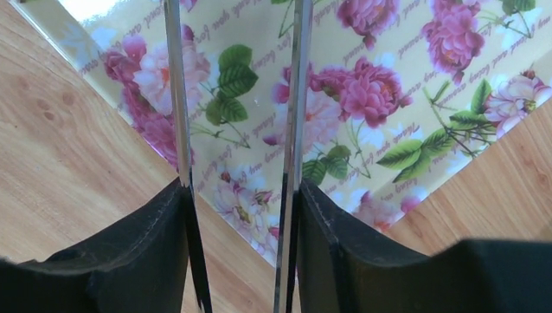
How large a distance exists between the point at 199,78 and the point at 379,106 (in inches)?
3.48

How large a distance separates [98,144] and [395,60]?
0.14 metres

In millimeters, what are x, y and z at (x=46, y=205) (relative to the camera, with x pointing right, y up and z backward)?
(-107, -23, -163)

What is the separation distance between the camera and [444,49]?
0.18m

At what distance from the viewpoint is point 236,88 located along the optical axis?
0.540 feet

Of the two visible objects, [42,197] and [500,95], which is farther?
[500,95]

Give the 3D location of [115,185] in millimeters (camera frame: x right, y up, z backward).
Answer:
(-76, -14, -169)

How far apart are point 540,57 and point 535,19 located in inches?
0.81

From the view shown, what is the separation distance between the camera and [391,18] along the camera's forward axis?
0.17 metres

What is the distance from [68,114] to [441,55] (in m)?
0.18

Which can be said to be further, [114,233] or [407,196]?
[407,196]

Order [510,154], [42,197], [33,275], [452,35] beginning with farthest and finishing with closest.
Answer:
[510,154], [452,35], [42,197], [33,275]

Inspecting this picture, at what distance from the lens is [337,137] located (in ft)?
0.61

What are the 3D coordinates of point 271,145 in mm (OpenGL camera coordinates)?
(-3, 6, -178)

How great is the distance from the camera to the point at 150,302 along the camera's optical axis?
7.8 centimetres

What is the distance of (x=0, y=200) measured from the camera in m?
0.16

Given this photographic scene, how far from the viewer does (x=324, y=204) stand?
11.4 centimetres

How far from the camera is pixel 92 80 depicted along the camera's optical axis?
0.14 meters

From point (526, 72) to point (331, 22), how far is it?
112 millimetres

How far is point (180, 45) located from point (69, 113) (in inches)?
2.24

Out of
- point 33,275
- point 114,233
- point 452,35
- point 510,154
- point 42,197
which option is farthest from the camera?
point 510,154

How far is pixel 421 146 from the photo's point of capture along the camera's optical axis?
0.20 meters
